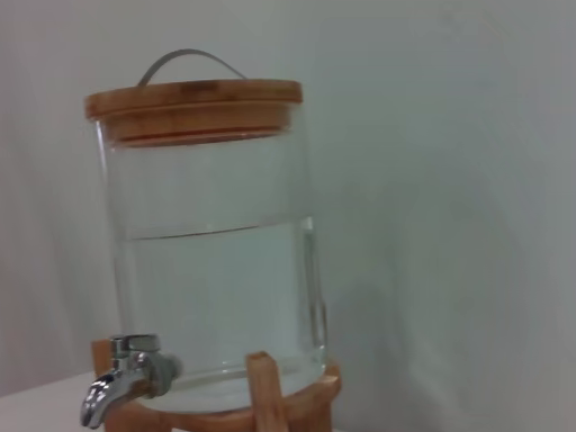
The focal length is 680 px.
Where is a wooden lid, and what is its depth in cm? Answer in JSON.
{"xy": [170, 96], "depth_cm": 42.8}
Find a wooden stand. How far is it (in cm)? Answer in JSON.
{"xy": [282, 428], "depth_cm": 44.1}
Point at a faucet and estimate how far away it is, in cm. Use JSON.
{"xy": [143, 374], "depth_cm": 46.1}
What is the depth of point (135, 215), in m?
0.461
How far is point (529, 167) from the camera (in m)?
0.488
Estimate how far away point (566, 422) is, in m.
0.503
